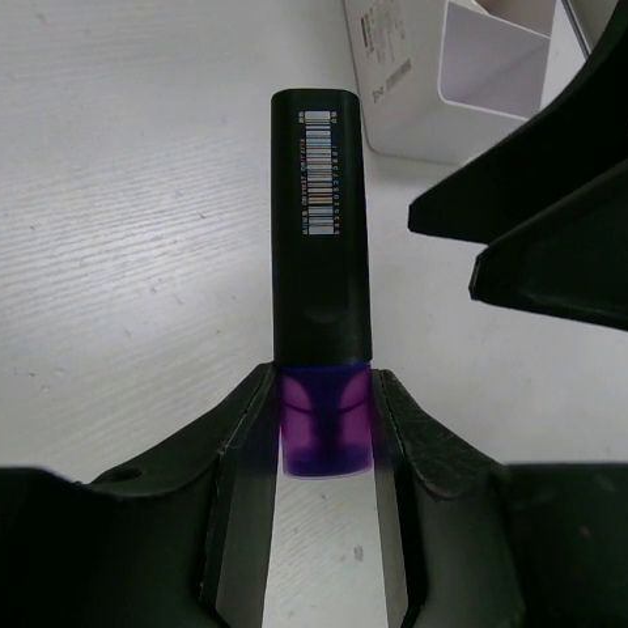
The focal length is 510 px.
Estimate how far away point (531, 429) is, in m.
0.39
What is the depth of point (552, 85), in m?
0.49
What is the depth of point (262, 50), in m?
0.32
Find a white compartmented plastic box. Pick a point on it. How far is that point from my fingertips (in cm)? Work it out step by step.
Where the fingertips would meet: pixel (326, 377), depth ≈ 14.9 cm
White compartmented plastic box: pixel (452, 71), depth ≈ 34.6 cm
Forward = object depth - fingertip depth = 34.6 - 14.9 = 19.7 cm
Right of the fingertips ≈ 7.8 cm
Down from the fingertips ≈ -18.6 cm
Straight-line distance = √(forward² + right² + down²) = √(19.7² + 7.8² + (-18.6)²) = 28.2 cm
